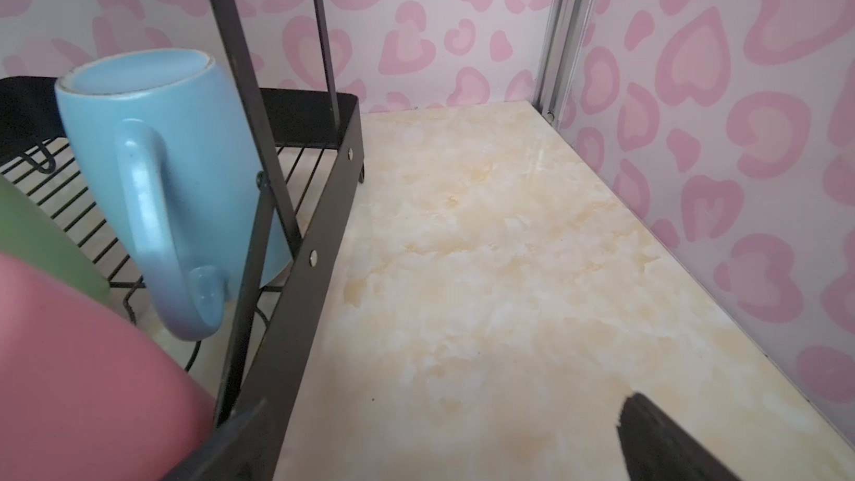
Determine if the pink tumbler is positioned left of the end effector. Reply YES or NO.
YES
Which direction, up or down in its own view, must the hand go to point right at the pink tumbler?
Up
